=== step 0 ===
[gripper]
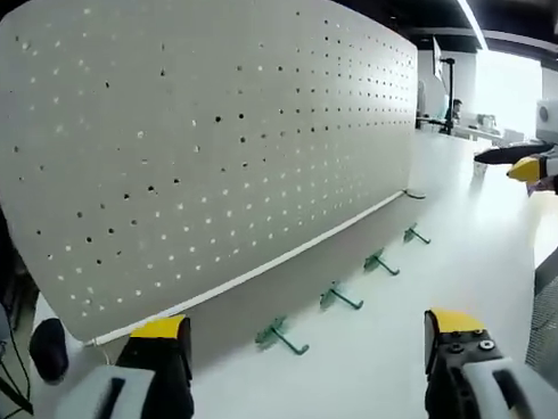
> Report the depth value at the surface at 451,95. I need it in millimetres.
About 1580 millimetres
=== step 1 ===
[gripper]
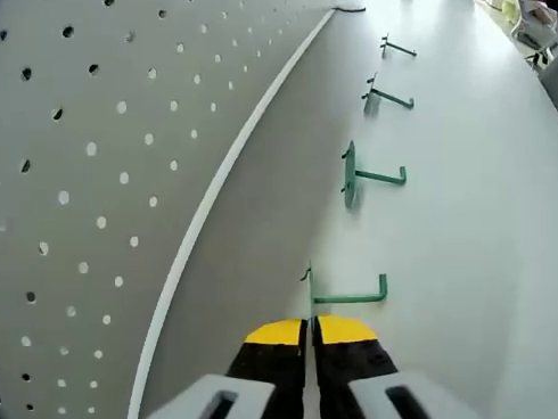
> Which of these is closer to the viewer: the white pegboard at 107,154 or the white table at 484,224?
The white pegboard
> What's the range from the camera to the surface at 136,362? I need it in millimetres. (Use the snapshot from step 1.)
About 123 millimetres
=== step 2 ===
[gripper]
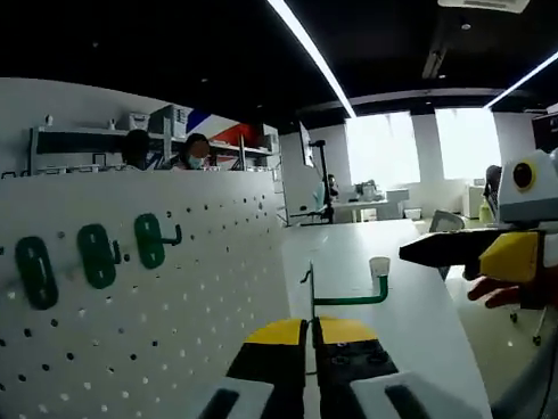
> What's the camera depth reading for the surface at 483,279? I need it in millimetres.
About 163 millimetres
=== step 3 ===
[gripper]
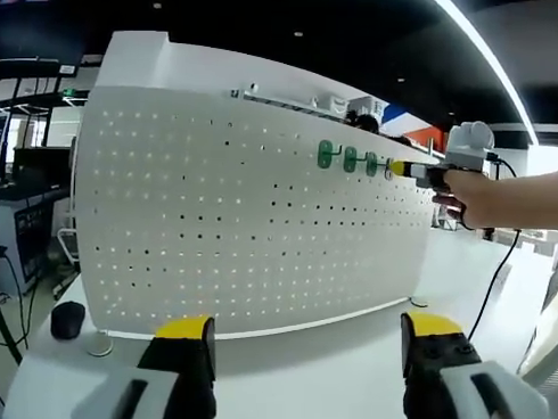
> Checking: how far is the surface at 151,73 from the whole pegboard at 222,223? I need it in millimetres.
About 2615 millimetres
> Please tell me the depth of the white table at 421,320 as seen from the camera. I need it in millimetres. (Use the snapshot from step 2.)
About 456 millimetres
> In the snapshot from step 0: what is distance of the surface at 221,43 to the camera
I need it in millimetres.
About 190 millimetres
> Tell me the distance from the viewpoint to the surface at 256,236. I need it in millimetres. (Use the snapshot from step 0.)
About 301 millimetres
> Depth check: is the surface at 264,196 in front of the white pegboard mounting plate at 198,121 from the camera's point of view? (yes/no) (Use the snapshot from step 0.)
No
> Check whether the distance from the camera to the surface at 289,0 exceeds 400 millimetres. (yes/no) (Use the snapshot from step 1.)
No
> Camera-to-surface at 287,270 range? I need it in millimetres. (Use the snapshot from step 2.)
About 1010 millimetres
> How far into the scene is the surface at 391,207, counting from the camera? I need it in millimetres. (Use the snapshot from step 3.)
About 448 millimetres
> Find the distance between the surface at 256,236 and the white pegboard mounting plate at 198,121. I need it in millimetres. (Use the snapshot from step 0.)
About 156 millimetres
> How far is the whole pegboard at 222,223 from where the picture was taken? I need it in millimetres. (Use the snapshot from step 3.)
About 329 millimetres
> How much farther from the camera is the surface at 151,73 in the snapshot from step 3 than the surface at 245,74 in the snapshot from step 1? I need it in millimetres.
1860 millimetres
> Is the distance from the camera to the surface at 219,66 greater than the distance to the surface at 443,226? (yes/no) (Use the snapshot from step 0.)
No
